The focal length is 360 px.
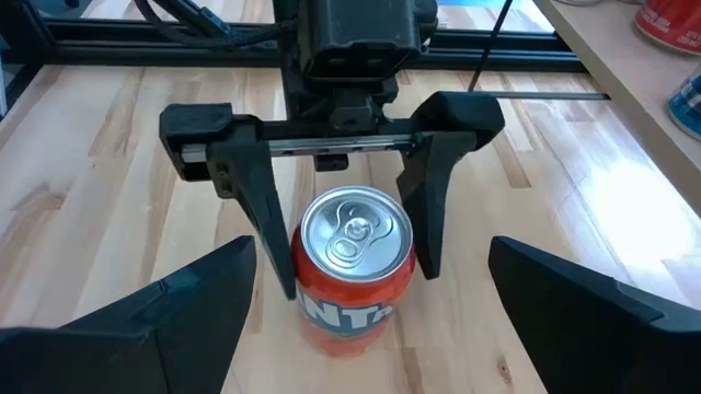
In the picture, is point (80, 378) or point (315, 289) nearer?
point (80, 378)

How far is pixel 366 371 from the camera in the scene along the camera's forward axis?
24.8 cm

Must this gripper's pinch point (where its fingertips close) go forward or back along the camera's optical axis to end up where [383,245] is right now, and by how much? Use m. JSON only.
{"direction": "forward", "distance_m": 0.062}

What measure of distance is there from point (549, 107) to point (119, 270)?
49.6cm

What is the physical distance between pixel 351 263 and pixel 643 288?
292 millimetres

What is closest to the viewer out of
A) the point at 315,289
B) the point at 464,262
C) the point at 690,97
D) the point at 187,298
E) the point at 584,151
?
the point at 187,298

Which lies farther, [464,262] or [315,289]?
[464,262]

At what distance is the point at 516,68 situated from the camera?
19.11 inches

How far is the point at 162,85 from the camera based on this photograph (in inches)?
16.37

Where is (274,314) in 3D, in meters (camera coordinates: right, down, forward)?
(-0.055, 0.092, 0.266)

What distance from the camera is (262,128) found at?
0.183 meters

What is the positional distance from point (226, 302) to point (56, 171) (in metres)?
0.349

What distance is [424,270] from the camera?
193mm

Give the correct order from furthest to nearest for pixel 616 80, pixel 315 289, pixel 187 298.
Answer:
1. pixel 616 80
2. pixel 315 289
3. pixel 187 298

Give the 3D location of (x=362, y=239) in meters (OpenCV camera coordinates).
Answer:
(0.007, 0.023, 0.171)

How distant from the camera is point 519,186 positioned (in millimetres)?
363

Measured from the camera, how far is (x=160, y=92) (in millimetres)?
409

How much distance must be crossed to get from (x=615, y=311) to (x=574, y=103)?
0.482m

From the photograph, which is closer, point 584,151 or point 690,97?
point 690,97

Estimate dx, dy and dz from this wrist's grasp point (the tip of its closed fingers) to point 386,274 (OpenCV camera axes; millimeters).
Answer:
(7, 19, 53)

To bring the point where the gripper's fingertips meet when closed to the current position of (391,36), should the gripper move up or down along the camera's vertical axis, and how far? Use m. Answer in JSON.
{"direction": "up", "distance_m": 0.083}

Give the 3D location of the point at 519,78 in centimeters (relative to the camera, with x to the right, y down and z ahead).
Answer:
(23.3, -15.5, 48.1)

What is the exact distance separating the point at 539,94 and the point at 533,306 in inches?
17.79

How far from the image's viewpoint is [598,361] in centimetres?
6.7

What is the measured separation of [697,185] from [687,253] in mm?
204

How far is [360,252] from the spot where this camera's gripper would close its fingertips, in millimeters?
60

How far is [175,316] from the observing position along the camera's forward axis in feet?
0.210
